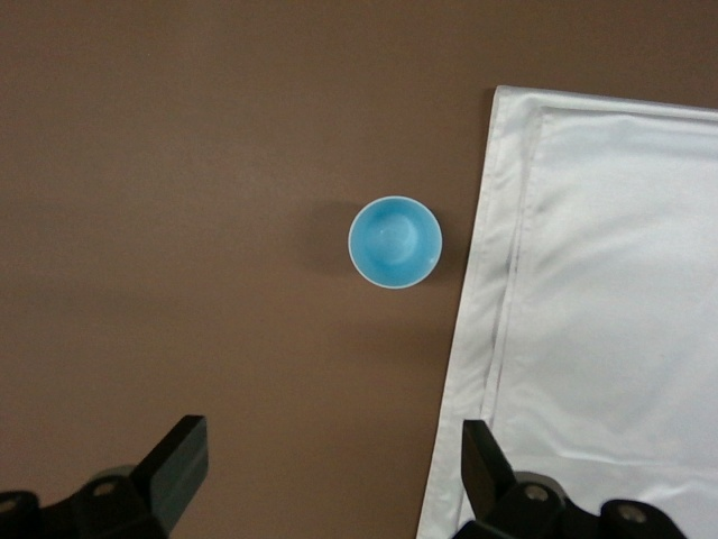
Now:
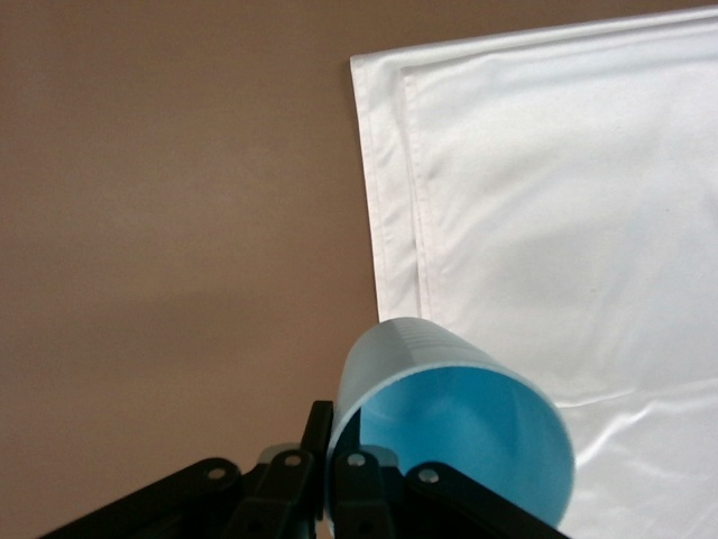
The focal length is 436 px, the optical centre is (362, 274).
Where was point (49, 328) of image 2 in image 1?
[142, 258]
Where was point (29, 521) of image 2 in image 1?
[59, 441]
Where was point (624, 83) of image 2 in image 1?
out of view
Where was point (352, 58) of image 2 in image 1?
[500, 87]
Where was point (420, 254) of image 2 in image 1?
[510, 278]
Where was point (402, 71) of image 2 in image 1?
[542, 109]
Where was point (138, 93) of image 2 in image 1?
[296, 66]
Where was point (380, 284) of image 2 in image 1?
[466, 297]
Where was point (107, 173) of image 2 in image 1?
[244, 129]
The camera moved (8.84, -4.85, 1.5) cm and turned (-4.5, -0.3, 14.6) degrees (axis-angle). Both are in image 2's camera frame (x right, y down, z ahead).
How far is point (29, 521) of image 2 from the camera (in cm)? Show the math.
Same point in image 1: (59, 441)
Lens distortion: small
Corrected for the turn = (59, 441) rotated by (4.5, 0.3, -14.6) degrees = (118, 470)
Shift in x = 118 - 29 = 89 px
Pixels from centre = 118 - 362 = -244 px
Depth = (focal length × move right - pixels from centre × move ahead) / shift = (436 × 8.84 - (-244) × 1.5) / 89 = (3854.24 - (-366)) / 89 = 4220.24 / 89 = 47.4 cm
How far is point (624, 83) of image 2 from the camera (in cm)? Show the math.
Same point in image 1: out of view, so can't triangulate
Depth by eye ≈ 39.1 cm
